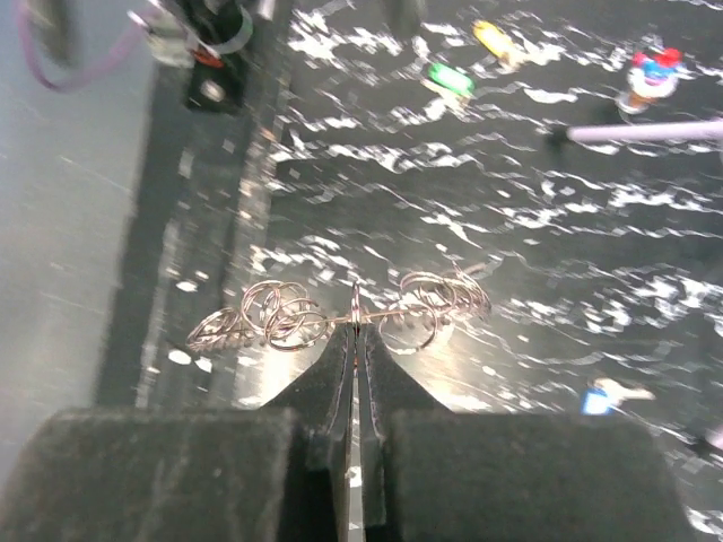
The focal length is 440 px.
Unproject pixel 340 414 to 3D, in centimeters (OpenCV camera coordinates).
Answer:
(-0.4, 2.4, 7.5)

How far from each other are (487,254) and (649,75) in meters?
0.232

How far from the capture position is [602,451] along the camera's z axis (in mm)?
31

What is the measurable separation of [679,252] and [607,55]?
0.767ft

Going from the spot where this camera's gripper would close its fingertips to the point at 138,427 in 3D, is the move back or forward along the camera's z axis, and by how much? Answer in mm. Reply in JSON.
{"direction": "back", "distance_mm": 117}

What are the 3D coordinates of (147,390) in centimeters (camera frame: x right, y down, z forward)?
(-22.9, 12.2, 46.9)

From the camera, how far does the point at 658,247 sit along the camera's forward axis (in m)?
0.463

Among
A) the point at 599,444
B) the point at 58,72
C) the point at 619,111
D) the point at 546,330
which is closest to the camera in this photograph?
the point at 599,444

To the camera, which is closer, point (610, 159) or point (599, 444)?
point (599, 444)

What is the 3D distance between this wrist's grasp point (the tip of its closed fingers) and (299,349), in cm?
30.7

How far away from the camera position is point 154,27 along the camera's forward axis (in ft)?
1.731

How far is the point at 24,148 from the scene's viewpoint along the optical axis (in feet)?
1.693

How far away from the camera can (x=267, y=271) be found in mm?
481

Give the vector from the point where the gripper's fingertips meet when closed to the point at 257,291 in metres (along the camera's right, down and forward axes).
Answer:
(-0.111, -0.002, 0.325)

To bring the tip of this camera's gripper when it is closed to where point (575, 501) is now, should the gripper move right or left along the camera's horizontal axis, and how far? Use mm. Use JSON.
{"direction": "right", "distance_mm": 16}

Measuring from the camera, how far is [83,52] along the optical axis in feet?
1.739

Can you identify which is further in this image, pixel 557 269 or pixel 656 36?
pixel 656 36

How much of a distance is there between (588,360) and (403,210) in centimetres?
24.6

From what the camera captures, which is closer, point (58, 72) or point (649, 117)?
point (649, 117)

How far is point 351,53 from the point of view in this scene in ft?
1.676

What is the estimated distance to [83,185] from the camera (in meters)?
0.505

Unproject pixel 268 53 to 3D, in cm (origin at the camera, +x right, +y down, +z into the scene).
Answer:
(-11.1, -26.2, 51.9)

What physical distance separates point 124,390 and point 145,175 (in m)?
0.239

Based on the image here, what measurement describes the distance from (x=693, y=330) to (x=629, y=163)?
0.614 ft

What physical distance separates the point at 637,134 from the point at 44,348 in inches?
25.05

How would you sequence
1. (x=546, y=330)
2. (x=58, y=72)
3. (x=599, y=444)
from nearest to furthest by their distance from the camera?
(x=599, y=444) < (x=546, y=330) < (x=58, y=72)

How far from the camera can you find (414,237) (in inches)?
18.78
